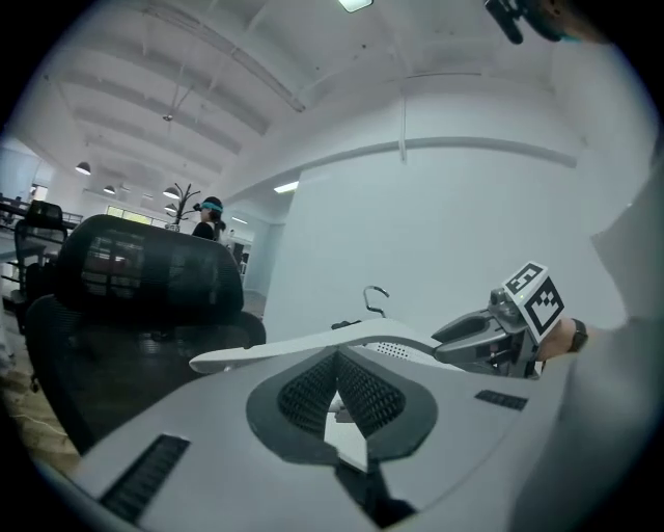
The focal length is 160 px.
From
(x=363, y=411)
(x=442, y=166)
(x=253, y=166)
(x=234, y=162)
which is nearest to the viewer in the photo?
(x=363, y=411)

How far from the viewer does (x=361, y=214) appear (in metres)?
1.026

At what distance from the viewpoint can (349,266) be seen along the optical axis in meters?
1.006

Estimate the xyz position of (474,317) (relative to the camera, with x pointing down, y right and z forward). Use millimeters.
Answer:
(84, 229, 203)

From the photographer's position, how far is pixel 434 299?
0.715m

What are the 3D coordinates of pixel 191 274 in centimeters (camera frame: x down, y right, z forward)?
(1.5, -26.5, 22.8)

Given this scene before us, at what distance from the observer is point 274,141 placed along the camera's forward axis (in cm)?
205.5

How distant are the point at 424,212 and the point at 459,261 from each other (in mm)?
332

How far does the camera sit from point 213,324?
273 mm

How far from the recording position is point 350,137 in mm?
1157

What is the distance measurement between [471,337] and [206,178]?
6394 millimetres

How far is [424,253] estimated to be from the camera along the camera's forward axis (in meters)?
0.779

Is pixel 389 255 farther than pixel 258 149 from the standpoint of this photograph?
No

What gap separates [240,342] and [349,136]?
5.327 ft

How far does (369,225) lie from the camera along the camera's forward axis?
980 mm

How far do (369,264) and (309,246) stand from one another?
1.726ft

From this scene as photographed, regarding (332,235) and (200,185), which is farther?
(200,185)

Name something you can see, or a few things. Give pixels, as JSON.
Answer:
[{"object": "hanger", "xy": [312, 342]}]
